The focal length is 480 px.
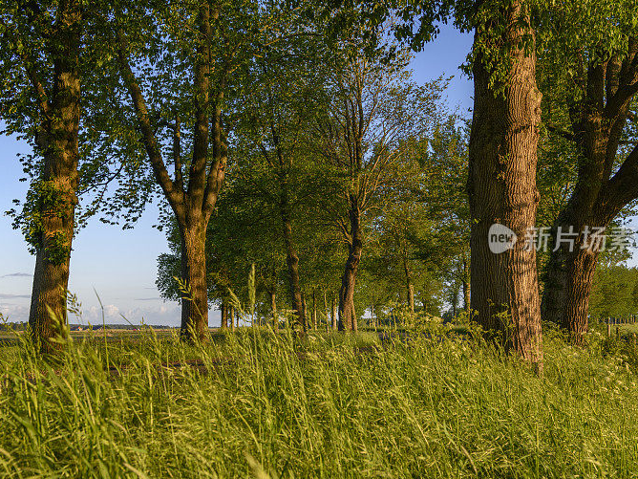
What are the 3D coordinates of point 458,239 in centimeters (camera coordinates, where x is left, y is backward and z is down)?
(-839, -2856, 0)

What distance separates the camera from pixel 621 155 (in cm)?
2235

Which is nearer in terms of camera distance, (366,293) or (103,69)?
(103,69)

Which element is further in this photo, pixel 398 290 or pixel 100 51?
pixel 398 290

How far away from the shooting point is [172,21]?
13.7 m

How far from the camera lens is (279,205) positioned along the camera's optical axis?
21.9 m

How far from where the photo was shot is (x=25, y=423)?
7.49ft

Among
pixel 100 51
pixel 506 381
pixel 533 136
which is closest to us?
pixel 506 381

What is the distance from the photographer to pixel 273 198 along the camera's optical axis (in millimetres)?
21508

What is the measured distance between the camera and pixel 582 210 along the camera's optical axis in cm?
1360

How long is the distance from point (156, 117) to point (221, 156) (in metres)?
2.38

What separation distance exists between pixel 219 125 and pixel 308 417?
14.5 m

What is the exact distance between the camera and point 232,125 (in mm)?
17672

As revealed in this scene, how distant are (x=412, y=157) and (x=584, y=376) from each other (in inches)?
777

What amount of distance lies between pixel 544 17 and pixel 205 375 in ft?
27.6

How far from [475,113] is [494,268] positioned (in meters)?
2.95

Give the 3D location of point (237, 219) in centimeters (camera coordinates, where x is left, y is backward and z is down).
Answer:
(377, -2199, -93)

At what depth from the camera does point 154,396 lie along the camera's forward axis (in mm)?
3699

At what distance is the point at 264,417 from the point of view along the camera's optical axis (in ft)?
11.2

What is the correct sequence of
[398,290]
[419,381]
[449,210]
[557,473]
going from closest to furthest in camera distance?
[557,473], [419,381], [449,210], [398,290]

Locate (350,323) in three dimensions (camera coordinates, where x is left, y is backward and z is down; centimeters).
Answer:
(-160, -2462, 434)

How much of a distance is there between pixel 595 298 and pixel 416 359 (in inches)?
1637
